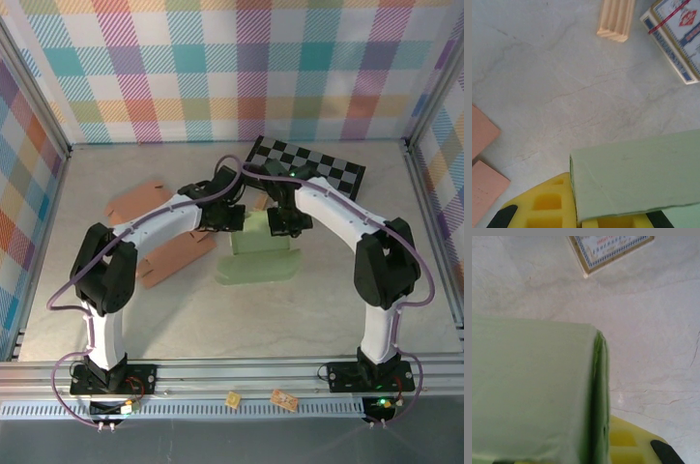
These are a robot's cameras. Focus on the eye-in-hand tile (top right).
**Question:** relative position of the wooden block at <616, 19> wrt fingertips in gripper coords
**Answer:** Right 3.5 cm; up 7.6 cm; forward 12.4 cm

